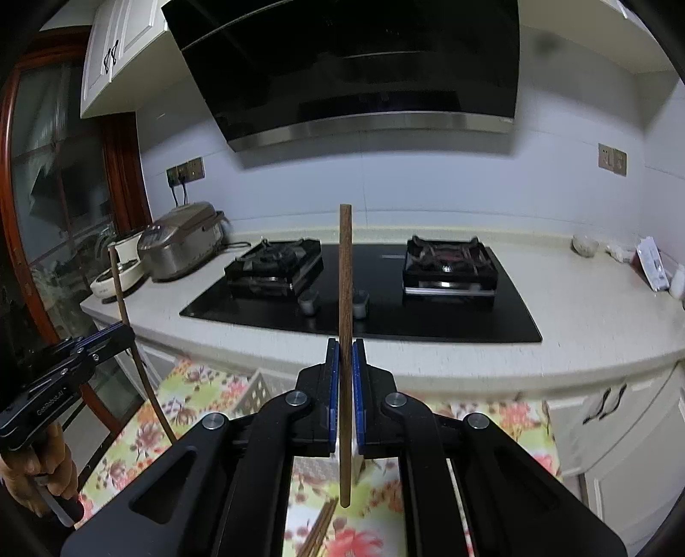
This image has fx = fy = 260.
Prompt: How far away does the white slotted holder at (253, 396) sit from the point where this was shot? In cm, please.
Response: 30.9 centimetres, roughly.

Prompt: Range to point (338, 508)? In cm, please.
Response: The depth is 26.3 centimetres.

Prompt: Can you measure point (315, 65) to the white slotted holder at (253, 396)? In cm, please.
Response: Just about 74.6 centimetres.

Prompt: Give me the depth of point (323, 391). In cm, please.
Response: Approximately 8.3 centimetres.

Prompt: what is distance of point (145, 122) to the camera
In cm, please.
Response: Estimated at 87.7 centimetres.

